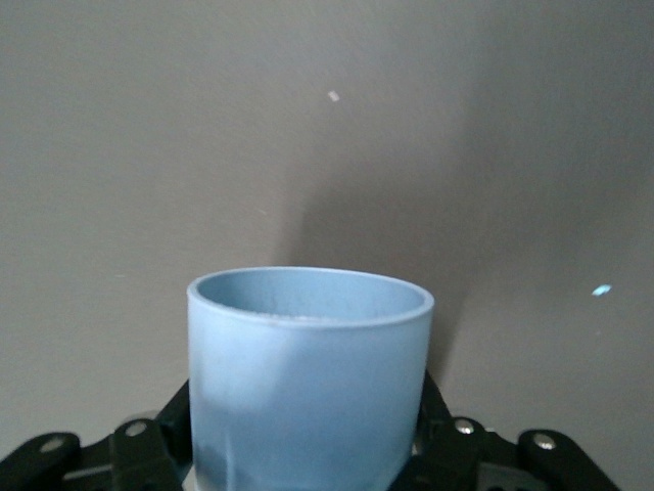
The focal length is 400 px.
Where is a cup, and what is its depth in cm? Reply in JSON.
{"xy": [308, 357], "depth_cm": 10.3}
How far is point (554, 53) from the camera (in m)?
0.175
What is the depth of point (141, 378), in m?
0.210
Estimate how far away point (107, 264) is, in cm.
20.5
